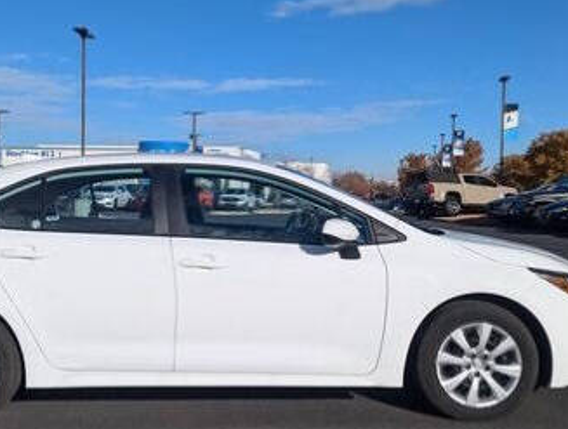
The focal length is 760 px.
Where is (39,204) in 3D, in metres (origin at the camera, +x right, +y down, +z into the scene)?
(-1.48, -0.06, 4.50)

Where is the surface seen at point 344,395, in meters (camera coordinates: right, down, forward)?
(0.40, 1.21, 5.11)

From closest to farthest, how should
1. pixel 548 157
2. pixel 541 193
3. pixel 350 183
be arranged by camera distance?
pixel 541 193 → pixel 548 157 → pixel 350 183

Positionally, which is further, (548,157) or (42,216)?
(548,157)

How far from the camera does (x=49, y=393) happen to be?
198 inches

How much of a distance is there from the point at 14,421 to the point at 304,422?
174 cm

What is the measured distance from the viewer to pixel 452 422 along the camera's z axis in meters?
4.55

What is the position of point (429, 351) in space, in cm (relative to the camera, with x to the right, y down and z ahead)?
(85, 80, 448)

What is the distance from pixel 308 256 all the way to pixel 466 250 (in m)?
0.95

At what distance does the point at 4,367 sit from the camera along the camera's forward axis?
14.1ft

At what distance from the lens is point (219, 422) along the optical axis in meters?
4.52

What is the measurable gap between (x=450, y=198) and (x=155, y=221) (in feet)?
91.3

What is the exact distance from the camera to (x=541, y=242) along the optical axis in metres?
17.2

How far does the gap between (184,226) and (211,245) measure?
21 cm

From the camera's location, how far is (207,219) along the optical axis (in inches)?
179

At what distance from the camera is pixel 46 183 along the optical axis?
455 centimetres

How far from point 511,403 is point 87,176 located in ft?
9.49

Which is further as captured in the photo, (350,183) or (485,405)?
(350,183)

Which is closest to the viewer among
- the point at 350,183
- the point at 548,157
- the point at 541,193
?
the point at 541,193

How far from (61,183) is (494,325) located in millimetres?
2720

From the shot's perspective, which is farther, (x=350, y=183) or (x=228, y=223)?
(x=350, y=183)

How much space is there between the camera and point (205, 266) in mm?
4343

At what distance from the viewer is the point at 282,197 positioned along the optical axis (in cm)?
469
